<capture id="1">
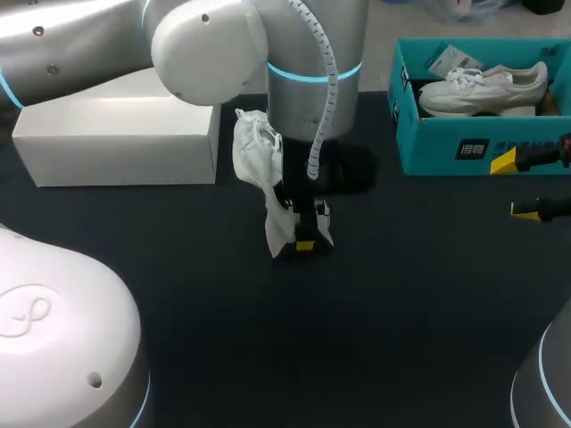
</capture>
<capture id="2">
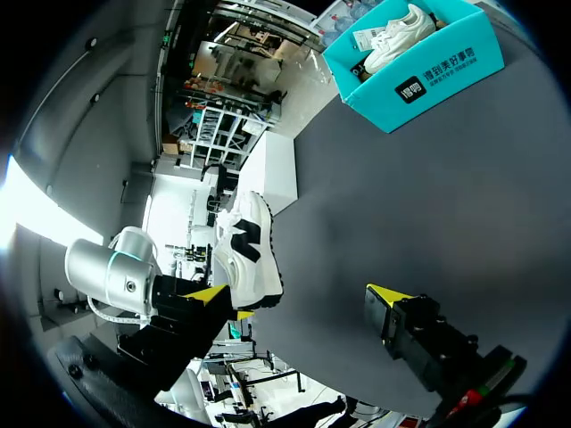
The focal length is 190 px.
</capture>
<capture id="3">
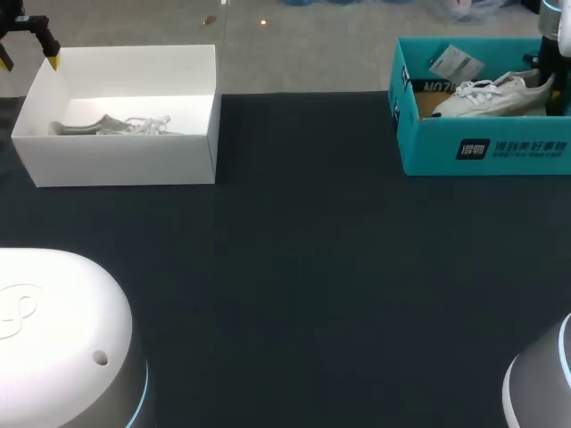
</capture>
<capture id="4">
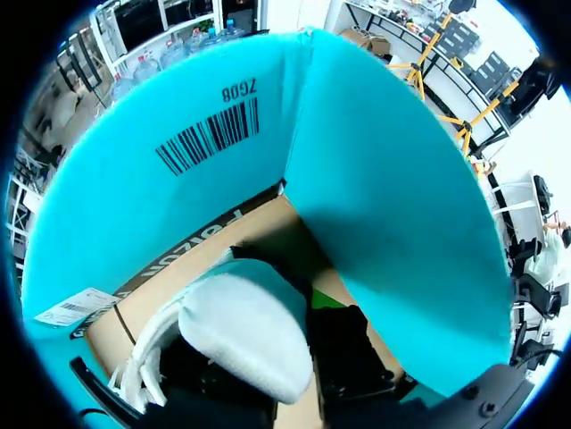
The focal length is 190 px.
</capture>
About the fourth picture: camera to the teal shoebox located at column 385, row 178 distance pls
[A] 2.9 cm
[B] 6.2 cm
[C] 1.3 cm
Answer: B
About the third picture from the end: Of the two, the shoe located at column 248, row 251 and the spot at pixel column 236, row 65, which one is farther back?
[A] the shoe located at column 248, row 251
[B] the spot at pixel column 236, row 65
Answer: B
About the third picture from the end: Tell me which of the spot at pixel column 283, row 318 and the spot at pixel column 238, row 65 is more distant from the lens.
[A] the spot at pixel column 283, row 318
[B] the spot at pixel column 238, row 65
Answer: B
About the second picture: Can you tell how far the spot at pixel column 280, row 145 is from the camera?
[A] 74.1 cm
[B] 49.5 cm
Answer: A
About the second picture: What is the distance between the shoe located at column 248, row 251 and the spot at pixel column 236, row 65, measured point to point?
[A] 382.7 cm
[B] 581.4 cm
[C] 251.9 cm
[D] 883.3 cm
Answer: B
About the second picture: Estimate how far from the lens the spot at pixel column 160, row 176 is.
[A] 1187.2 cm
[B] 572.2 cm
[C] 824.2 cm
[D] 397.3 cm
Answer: D
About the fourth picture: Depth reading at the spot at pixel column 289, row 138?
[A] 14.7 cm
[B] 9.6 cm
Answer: B
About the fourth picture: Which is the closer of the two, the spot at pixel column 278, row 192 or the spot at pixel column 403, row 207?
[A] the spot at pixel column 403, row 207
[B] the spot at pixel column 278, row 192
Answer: A
